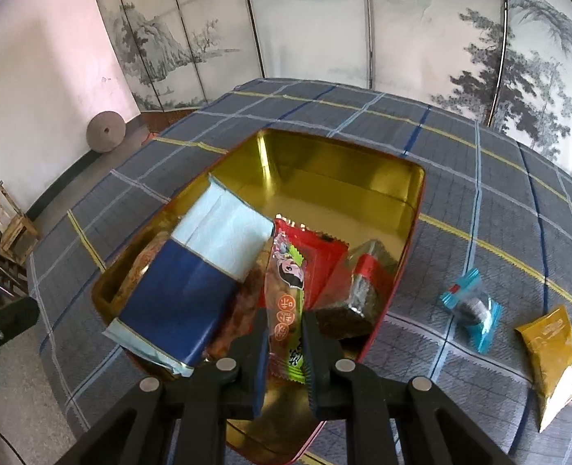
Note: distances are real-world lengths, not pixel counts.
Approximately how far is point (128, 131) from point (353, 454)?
10.555 ft

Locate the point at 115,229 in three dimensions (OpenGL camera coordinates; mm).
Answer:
(-209, 7, -258)

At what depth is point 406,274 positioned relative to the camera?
0.18 m

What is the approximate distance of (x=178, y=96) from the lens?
1413 millimetres

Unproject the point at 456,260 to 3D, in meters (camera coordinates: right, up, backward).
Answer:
(0.145, -0.022, -0.178)

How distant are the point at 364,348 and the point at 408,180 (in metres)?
0.16

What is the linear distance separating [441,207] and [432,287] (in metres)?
0.10

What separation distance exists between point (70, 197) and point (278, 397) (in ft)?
8.56

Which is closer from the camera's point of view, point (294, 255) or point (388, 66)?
point (294, 255)

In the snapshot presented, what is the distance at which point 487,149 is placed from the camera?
11.54 inches

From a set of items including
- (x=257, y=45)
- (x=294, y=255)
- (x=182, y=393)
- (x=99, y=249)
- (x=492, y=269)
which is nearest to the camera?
(x=182, y=393)

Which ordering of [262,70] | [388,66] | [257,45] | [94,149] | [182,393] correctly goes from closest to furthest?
[182,393], [388,66], [257,45], [262,70], [94,149]

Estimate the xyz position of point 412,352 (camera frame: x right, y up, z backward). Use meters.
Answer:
(0.084, -0.078, -0.137)

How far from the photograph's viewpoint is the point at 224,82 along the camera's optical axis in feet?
3.84

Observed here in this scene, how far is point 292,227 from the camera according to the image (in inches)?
7.07

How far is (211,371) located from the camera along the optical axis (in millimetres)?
69

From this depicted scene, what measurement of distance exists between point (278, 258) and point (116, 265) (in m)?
0.13

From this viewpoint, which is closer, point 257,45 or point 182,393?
point 182,393

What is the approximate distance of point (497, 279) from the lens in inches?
6.25

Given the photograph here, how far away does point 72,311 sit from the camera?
184 millimetres

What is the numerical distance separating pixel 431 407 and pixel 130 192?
0.38m

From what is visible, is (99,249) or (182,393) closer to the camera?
(182,393)

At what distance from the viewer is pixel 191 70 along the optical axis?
1200 millimetres
